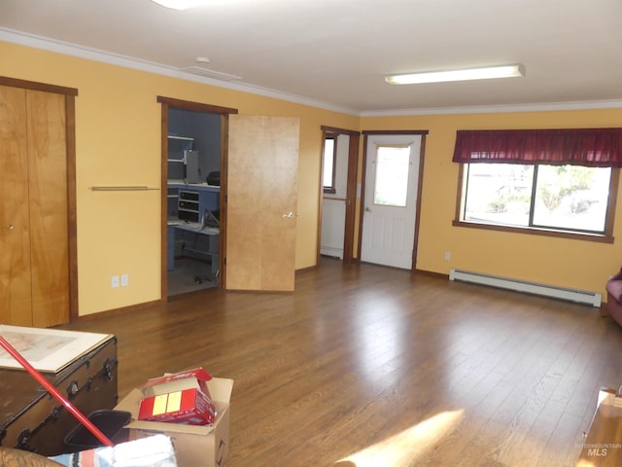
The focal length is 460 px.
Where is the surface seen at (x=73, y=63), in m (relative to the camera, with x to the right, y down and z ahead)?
(-2.00, -1.43, 3.85)

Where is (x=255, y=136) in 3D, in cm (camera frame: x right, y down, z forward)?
(-63, -110, 520)

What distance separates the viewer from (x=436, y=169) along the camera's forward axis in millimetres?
6539

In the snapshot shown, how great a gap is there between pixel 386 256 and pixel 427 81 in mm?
3312

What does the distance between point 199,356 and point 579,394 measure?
2.74m

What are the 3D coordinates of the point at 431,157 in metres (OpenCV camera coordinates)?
(1.72, -1.10, 6.58)

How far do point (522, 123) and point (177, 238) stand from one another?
5092 millimetres

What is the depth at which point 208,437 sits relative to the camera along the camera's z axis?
72.1 inches

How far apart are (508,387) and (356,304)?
2.10 m

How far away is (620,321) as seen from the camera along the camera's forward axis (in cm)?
451

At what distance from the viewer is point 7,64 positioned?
11.4 ft

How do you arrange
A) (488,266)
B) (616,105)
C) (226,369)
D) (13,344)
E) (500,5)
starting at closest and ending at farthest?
(13,344)
(500,5)
(226,369)
(616,105)
(488,266)

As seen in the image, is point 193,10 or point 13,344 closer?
point 13,344

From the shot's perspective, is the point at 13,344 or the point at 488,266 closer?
the point at 13,344

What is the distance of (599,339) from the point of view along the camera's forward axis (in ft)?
14.1

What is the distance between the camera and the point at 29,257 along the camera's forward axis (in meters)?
3.77

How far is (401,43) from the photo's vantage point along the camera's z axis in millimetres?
3314

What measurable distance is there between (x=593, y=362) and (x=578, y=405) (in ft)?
3.00

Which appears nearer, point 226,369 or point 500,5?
point 500,5

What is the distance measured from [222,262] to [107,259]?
1.41 meters

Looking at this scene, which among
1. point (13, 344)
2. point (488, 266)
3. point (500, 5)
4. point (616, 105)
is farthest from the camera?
point (488, 266)

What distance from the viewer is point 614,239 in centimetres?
528

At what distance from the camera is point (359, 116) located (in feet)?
23.5
